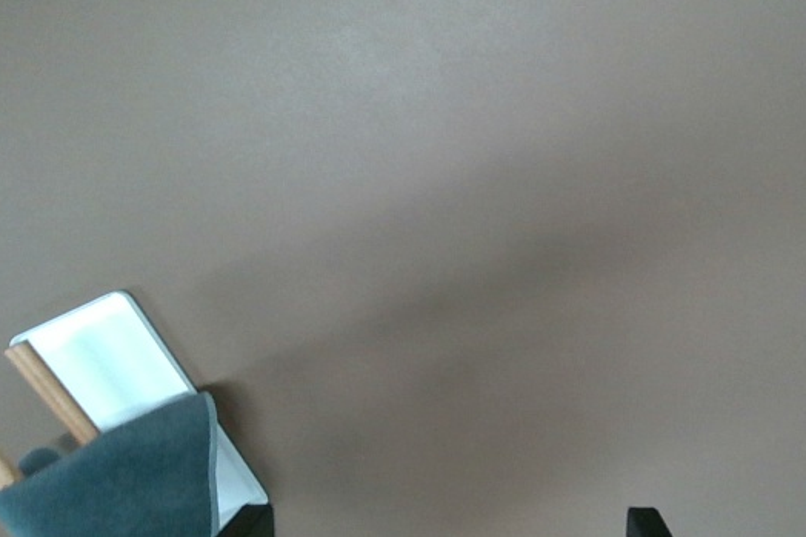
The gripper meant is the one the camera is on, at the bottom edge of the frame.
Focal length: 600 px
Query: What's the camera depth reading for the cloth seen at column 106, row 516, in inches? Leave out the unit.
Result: 16.3
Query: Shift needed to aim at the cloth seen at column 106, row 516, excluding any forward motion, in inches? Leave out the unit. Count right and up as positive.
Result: [-10.2, -4.6]
